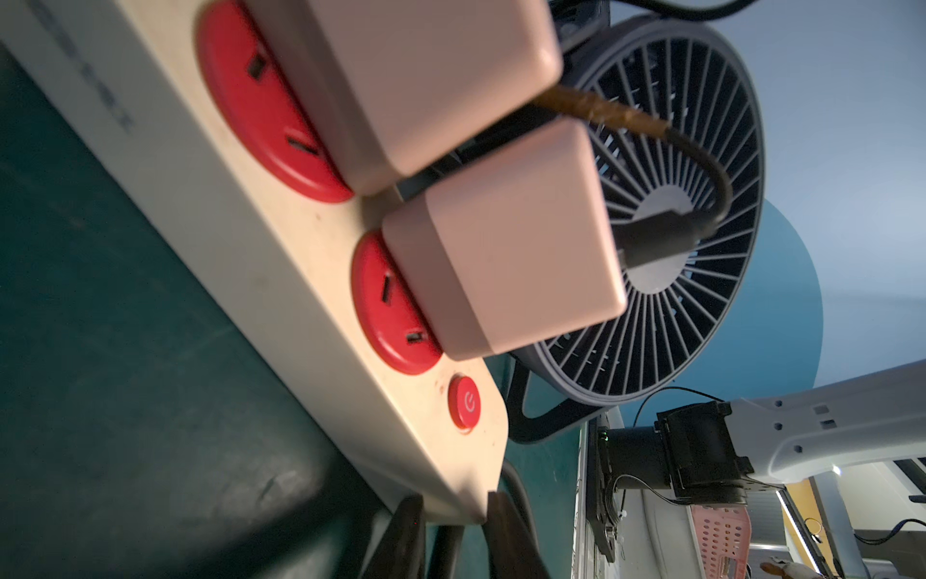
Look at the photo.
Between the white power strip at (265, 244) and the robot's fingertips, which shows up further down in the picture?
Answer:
the robot's fingertips
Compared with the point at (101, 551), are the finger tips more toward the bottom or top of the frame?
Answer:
top
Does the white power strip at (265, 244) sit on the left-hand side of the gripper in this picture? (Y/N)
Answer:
Y
